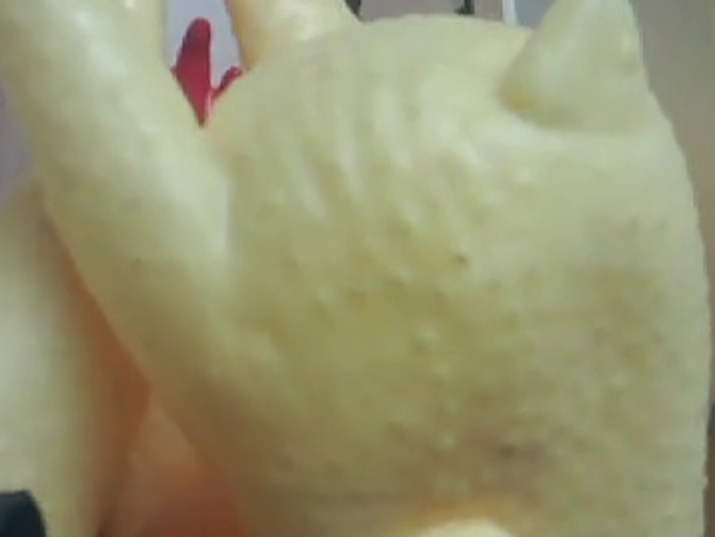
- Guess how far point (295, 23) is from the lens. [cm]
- 16.8 cm
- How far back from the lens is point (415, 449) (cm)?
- 12.0 cm
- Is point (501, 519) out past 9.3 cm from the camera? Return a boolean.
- true
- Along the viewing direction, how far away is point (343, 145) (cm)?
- 11.8 cm
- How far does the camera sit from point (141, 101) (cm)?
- 12.6 cm
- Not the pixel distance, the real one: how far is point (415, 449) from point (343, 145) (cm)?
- 3.8 cm
